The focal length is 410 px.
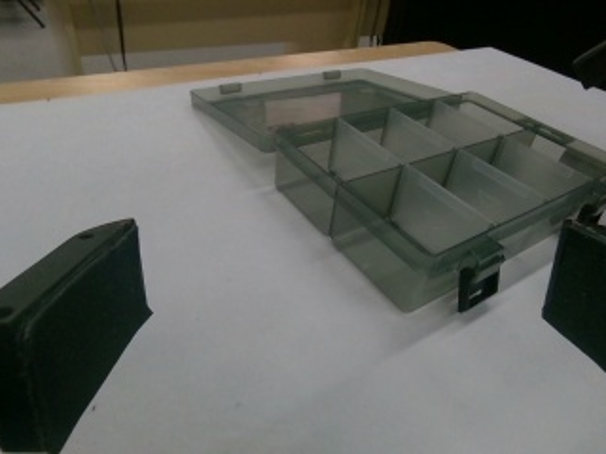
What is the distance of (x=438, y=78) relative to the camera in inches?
19.08

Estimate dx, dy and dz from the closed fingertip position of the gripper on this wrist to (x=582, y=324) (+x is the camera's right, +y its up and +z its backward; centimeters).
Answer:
(4.8, -1.4, 2.8)

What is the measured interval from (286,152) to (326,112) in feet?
0.47

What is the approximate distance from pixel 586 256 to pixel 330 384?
115mm

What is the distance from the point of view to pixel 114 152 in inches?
11.36

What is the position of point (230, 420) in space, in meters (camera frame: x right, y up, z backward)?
(-0.028, -0.074, -0.155)

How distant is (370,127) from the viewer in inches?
11.67

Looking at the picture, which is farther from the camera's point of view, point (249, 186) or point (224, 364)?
point (249, 186)

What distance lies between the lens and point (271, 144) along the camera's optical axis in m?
0.26

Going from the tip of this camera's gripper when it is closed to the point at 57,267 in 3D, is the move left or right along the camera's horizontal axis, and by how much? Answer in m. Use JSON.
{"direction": "left", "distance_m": 0.050}

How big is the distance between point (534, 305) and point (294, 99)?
0.862 feet

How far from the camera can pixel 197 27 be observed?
1475mm

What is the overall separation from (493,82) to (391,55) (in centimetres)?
16.6

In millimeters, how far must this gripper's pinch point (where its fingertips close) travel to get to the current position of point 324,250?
120

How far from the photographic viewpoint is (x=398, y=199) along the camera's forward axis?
244 mm

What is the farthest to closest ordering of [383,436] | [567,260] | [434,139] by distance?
[434,139] → [383,436] → [567,260]

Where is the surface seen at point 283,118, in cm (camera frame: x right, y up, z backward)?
(-1.7, 9.3, -35.1)

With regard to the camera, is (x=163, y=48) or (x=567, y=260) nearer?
(x=567, y=260)

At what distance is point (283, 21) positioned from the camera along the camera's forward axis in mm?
1635

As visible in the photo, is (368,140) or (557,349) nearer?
(557,349)

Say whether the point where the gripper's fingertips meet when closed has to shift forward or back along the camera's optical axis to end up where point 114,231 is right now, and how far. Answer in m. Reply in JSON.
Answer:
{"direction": "back", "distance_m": 0.032}

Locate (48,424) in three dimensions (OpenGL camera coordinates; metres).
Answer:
(-0.037, -0.029, -0.059)

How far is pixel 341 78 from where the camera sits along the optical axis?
0.43 m

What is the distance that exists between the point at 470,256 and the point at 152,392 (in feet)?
0.49

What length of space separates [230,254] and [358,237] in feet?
0.23

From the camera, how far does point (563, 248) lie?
0.09m

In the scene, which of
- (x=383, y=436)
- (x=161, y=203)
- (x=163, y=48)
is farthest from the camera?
(x=163, y=48)
